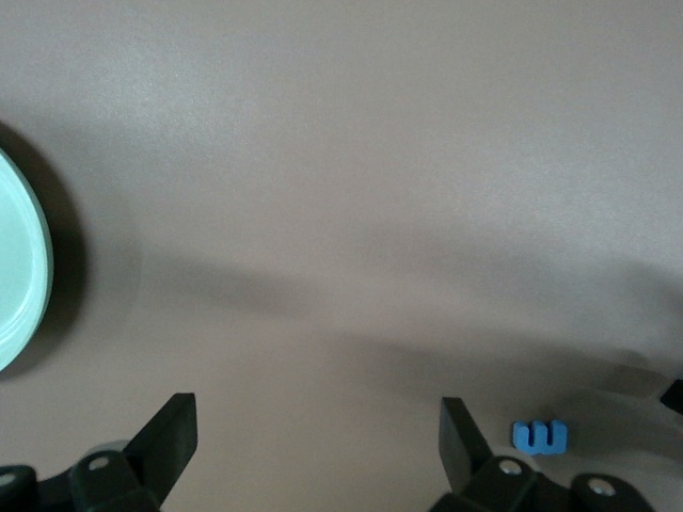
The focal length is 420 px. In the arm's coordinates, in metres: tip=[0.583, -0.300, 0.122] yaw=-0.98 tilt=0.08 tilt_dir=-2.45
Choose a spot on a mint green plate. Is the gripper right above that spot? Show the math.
Mint green plate: at (25, 235)
Spot straight below the gripper: (328, 318)
Gap right in the picture: about -0.200 m
Gap up in the picture: about 0.064 m
Picture right, in the arm's axes = (cos(yaw), sin(yaw)) = (cos(-0.98), sin(-0.98)) = (0.557, -0.830)
Picture up, in the arm's axes = (-sin(yaw), cos(yaw)) = (0.830, 0.557)
Move = gap right * picture right + gap up * picture up = -0.200 * (0.557, -0.830) + 0.064 * (0.830, 0.557) = (-0.058, 0.202) m
New position = tip + move = (0.583, -0.300) + (-0.058, 0.202) = (0.525, -0.098) m
Distance to move = sqrt((-0.058)^2 + 0.202^2) = 0.210 m
Lined up (within 0.02 m)? 0.210 >= 0.02, so no
